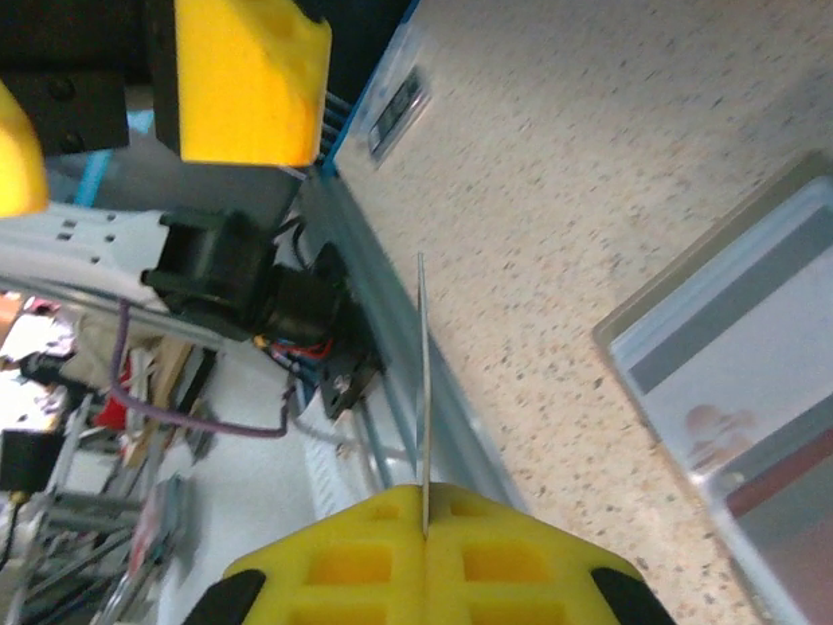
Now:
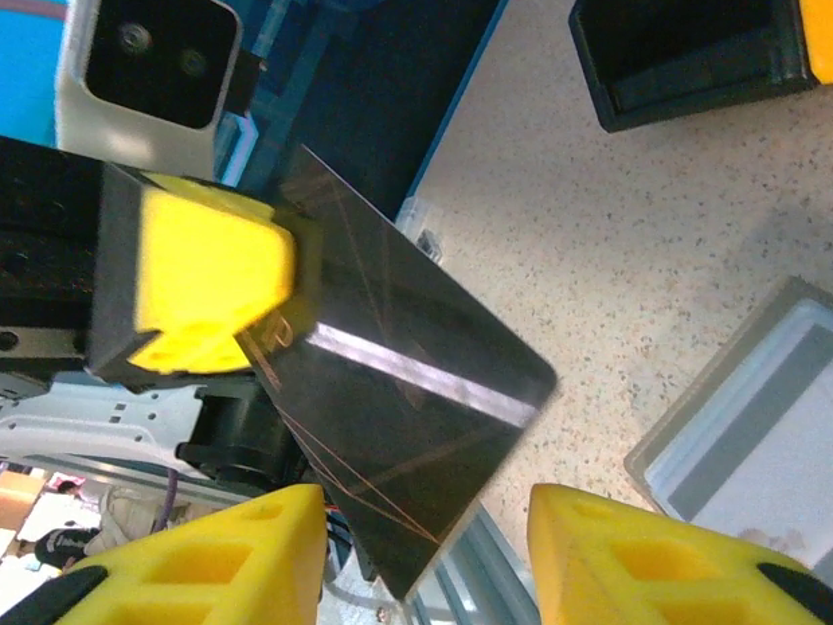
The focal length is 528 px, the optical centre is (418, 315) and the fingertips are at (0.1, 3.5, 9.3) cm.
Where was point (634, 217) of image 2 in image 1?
[651, 67]
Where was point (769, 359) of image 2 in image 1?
[764, 239]
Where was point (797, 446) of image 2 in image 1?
[771, 330]
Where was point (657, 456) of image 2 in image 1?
[627, 328]
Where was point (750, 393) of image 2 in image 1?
[736, 273]
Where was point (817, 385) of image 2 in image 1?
[808, 270]
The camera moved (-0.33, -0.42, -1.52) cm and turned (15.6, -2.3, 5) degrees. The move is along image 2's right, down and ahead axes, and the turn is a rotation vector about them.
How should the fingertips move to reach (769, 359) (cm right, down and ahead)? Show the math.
In image 1: (764, 239)
Lens distortion: small
With the camera's turn undone = (764, 239) rotated by (-15.6, 2.3, -5) degrees = (790, 352)
Disparity in x = 790 - 769 = 21 px
Pixels from centre = 790 - 418 = 372 px
Depth = (focal length · move right - pixels from centre · move ahead) / disparity = (528 · (-0.33) - 372 · (-1.52)) / 21 = (-174.24 - (-565.44)) / 21 = 391.2 / 21 = 18.6 cm
Right of the camera = (x - centre x) · depth / focal length = (769 - 418) · 18.6 / 528 = 12.4 cm
Down from the camera = (y - centre y) · depth / focal length = (359 - 315) · 18.6 / 528 = 1.6 cm
From the fingertips = (right, down, depth) - fingertips = (12.4, 1.6, 18.6) - (0.1, 3.5, 9.3) = (12.3, -1.9, 9.3) cm
Would closing now pinch that exact spot? no
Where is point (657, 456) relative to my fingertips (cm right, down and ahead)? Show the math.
In image 1: (627, 328)
Lens distortion: small, but the parallax is too slight for a reliable depth
Estimated depth ≈ 22.1 cm
Right of the camera = (x - centre x) · depth / focal length = (657 - 418) · 22.1 / 528 = 10.0 cm
Down from the camera = (y - centre y) · depth / focal length = (456 - 315) · 22.1 / 528 = 5.9 cm
From the fingertips = (right, down, depth) - fingertips = (10.0, 5.9, 22.1) - (0.1, 3.5, 9.3) = (9.9, 2.4, 12.8) cm
Would closing now pinch that exact spot? no
